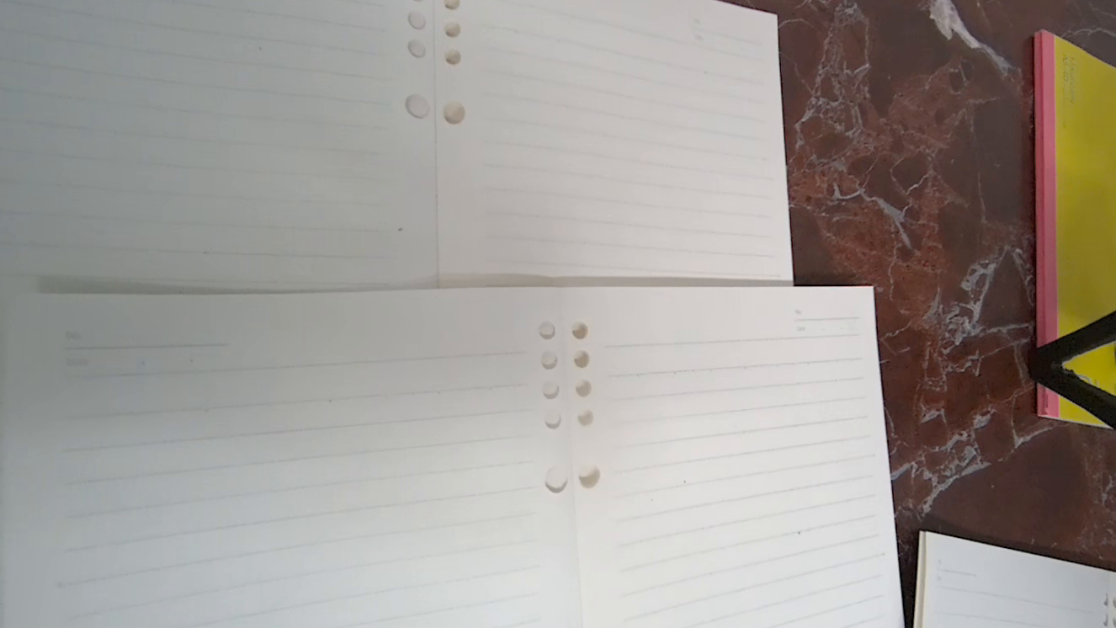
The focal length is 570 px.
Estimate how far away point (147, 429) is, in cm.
15.8
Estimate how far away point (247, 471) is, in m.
0.166
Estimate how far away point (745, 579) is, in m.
0.226
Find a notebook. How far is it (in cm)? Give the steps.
Pixel: (578, 478)
Edge pixels: (5, 571), (897, 571)
Span in the image = 897 - 5 = 892 px
True span ≈ 30.6 cm
Depth = focal length · true span / span in the image = 570 · 30.6 / 892 = 19.6 cm
